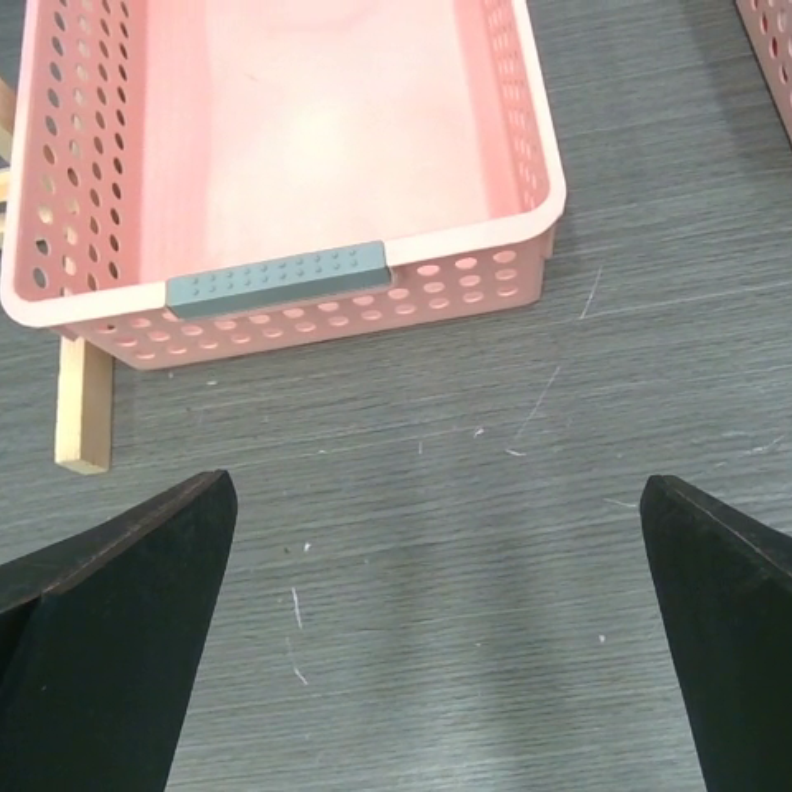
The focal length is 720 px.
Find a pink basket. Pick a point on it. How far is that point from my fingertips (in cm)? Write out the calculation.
Where the fingertips would meet: at (432, 491), depth ~ 14.9 cm
Pink basket: at (287, 188), depth ~ 35.8 cm
Forward = object depth - fingertip depth = 35.8 - 14.9 = 20.9 cm
Right of the fingertips ~ -7.7 cm
Down from the fingertips ~ -12.7 cm
Total distance = sqrt(forward**2 + right**2 + down**2) = sqrt(20.9**2 + (-7.7)**2 + (-12.7)**2) = 25.6 cm
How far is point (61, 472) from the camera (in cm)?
32.6
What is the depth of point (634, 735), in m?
0.262
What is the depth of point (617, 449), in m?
0.297
